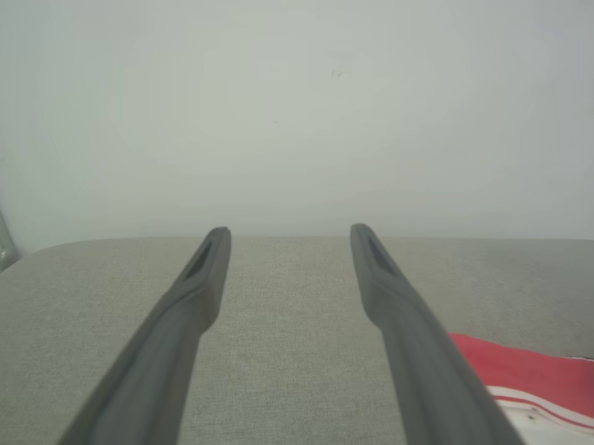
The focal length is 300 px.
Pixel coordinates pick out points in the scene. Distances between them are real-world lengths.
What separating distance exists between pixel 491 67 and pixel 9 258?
1052 millimetres

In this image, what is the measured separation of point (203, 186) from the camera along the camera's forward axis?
61.3 centimetres

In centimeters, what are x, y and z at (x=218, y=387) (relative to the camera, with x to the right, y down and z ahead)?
(-6.6, 14.0, 26.0)

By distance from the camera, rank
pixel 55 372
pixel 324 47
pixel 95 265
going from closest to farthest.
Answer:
pixel 55 372
pixel 95 265
pixel 324 47

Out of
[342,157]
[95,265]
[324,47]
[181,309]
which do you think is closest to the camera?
[181,309]

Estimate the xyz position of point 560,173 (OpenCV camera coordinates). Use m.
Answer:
(0.609, -0.112, 0.664)

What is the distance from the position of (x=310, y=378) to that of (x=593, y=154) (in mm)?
822

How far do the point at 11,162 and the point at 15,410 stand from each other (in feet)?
1.73

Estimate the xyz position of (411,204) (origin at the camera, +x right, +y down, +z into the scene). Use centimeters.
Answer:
(25.3, -3.9, 66.2)

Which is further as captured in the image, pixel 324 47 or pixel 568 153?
pixel 568 153

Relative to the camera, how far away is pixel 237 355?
28.8 cm

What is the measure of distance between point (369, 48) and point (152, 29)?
0.36m

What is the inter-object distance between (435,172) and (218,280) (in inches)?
25.20

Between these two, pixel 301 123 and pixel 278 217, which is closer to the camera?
pixel 301 123

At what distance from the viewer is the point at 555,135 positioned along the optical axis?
0.62 meters

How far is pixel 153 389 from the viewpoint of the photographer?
58mm

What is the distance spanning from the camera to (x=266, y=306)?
1.132 ft

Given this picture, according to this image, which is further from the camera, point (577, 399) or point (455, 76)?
point (455, 76)

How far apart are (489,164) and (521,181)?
0.10 m

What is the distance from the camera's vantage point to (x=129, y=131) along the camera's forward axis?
1.817ft

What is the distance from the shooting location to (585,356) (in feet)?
0.97

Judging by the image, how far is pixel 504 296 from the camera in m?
0.38

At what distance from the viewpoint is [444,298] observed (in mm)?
368
